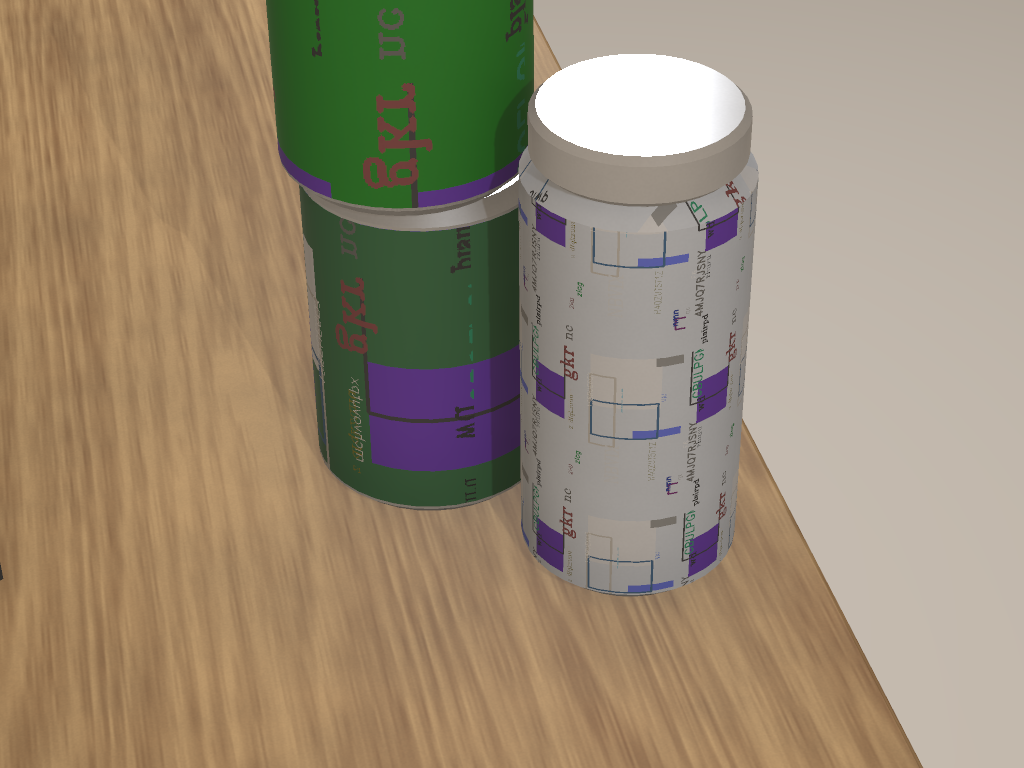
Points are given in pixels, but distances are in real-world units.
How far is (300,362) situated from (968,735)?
1.051 m

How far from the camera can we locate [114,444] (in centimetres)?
70.6

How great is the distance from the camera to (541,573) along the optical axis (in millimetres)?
653

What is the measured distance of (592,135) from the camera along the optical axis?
563mm

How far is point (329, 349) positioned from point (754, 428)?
1352 millimetres

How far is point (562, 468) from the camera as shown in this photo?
61.7 centimetres

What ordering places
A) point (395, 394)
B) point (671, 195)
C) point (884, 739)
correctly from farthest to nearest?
point (395, 394), point (884, 739), point (671, 195)

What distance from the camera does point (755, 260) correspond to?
2201 mm

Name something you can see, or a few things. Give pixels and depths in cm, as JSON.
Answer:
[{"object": "can", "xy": [417, 349], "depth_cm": 63.6}]

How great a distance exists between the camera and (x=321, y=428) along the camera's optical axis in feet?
2.238

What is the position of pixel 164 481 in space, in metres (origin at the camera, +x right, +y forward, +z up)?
(-0.110, 0.690, -0.031)

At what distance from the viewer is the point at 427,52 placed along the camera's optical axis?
575 millimetres

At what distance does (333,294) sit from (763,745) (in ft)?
0.588

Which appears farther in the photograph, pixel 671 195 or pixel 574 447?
pixel 574 447

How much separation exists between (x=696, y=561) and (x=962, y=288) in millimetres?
1577

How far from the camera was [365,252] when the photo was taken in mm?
620

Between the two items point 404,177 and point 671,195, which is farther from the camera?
point 404,177

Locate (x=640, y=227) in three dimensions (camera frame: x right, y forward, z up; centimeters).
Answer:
(3.3, 56.2, 4.0)
